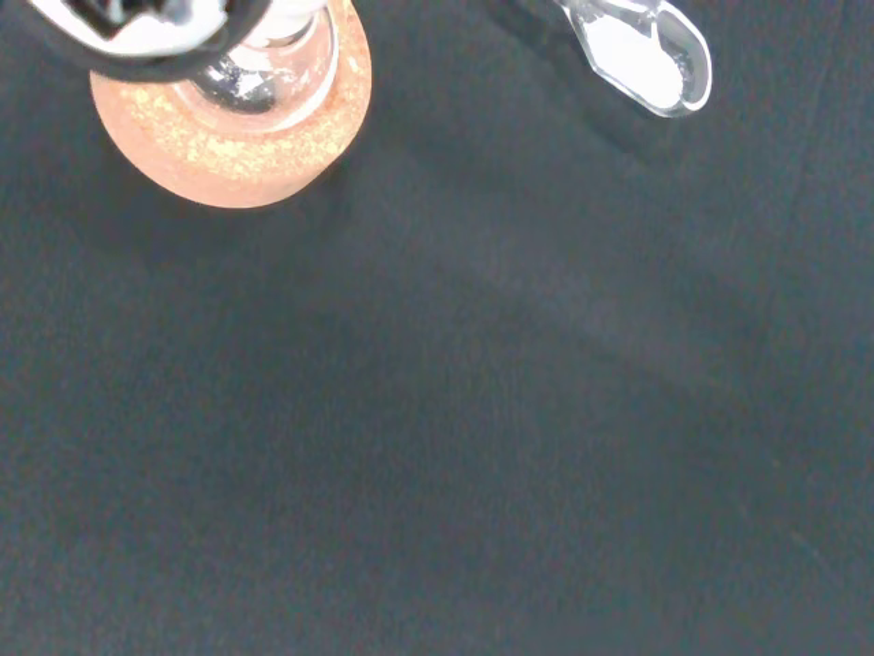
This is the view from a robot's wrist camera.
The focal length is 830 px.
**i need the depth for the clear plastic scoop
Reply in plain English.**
The camera is 33.6 cm from the clear plastic scoop.

